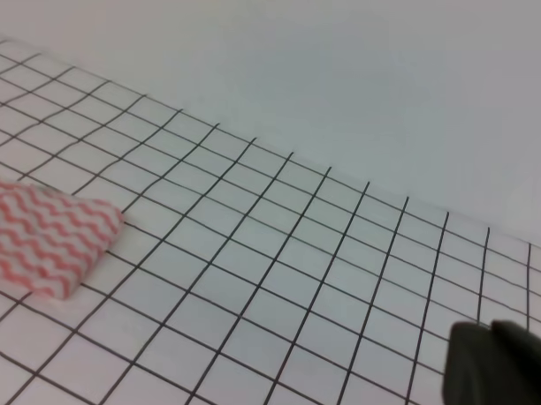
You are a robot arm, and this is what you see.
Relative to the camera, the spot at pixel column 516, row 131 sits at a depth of 529 millimeters.
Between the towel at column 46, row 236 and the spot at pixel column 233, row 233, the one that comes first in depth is the towel at column 46, row 236.
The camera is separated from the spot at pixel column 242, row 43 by 562 millimeters.
